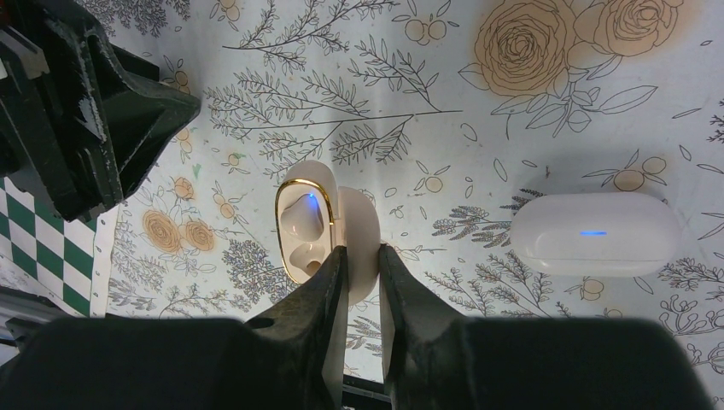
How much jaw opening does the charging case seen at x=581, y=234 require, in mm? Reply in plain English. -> The estimated width of the charging case seen at x=581, y=234 is 37 millimeters.
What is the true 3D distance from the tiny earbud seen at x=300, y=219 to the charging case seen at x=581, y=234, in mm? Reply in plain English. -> Between the tiny earbud seen at x=300, y=219 and the charging case seen at x=581, y=234, the distance is 121 millimeters.
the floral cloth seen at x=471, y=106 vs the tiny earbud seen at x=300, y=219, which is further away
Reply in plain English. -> Of the floral cloth seen at x=471, y=106 and the tiny earbud seen at x=300, y=219, the more distant from the viewpoint is the floral cloth.
